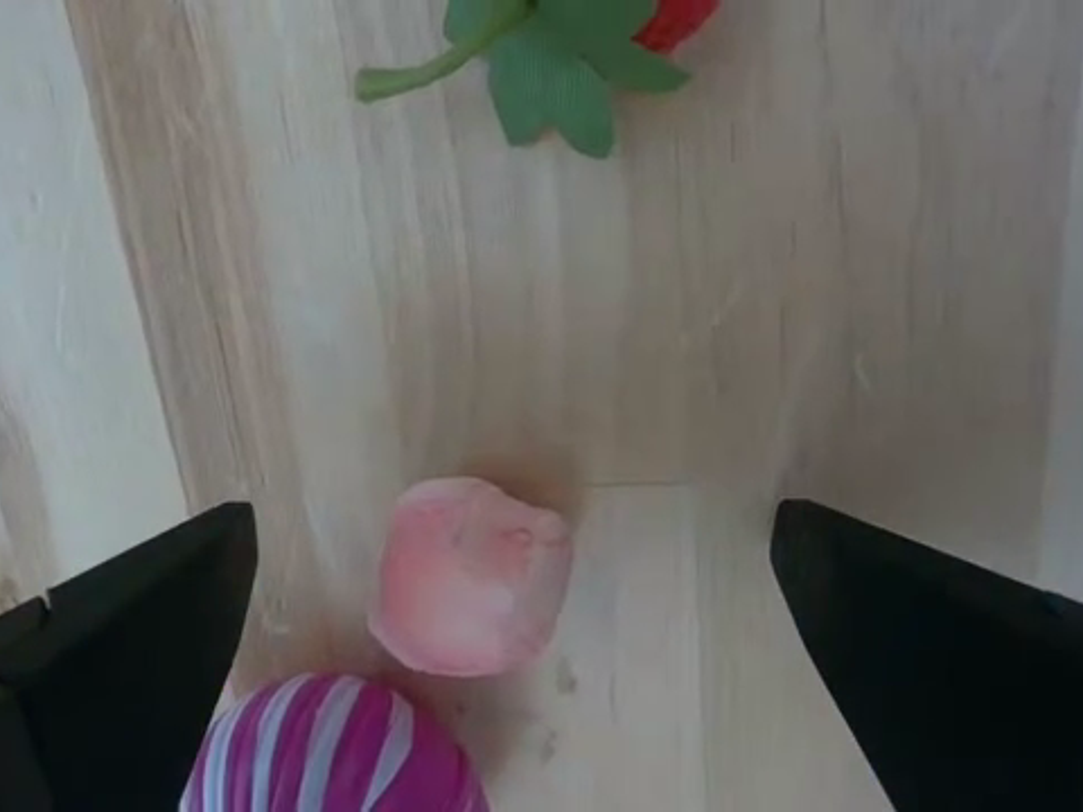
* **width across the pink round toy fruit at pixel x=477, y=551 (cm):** 2.8
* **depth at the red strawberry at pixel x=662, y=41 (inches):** 3.6
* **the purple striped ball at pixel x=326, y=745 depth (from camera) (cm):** 11.4
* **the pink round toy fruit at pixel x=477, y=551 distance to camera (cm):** 10.7
